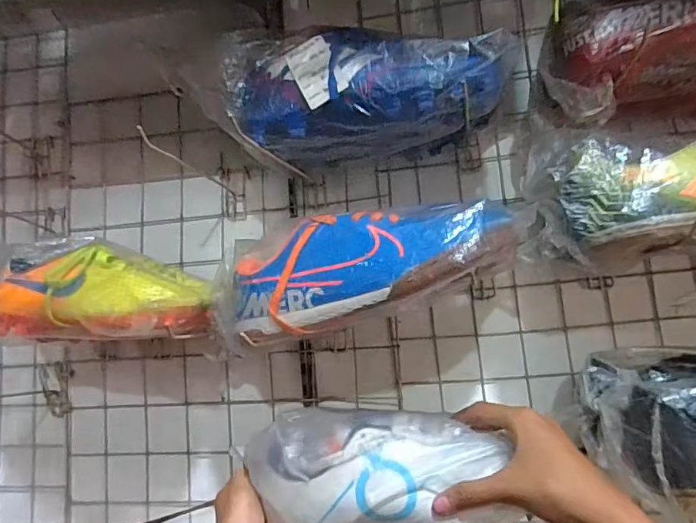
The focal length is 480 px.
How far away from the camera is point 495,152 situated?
57.7 cm

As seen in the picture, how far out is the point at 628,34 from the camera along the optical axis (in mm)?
403

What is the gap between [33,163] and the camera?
2.166 ft

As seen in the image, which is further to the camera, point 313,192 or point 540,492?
point 313,192

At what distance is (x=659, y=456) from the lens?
37.4 centimetres

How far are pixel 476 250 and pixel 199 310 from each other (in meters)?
0.27

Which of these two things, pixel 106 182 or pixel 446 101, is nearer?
pixel 446 101

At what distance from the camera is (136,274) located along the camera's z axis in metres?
0.46

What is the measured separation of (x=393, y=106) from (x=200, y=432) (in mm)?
455

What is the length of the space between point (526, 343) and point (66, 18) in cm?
74.9

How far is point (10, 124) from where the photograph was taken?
67.0 centimetres

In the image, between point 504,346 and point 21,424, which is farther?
point 21,424

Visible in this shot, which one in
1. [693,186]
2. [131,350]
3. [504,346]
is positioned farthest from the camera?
[131,350]

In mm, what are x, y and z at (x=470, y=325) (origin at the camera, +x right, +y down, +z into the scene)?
(145, 76, 561)

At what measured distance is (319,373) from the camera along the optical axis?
0.58m

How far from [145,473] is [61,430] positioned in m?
0.13

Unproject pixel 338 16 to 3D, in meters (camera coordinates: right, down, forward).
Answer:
(-0.012, -0.319, 0.622)

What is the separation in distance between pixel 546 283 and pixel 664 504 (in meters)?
0.25

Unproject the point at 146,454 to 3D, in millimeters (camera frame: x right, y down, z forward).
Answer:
(-255, 244, 604)

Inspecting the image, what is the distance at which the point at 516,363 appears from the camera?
55.0 cm

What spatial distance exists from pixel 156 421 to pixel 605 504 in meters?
0.52

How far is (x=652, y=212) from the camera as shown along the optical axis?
1.230 feet

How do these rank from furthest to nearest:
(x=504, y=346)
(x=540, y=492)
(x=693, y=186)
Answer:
1. (x=504, y=346)
2. (x=693, y=186)
3. (x=540, y=492)
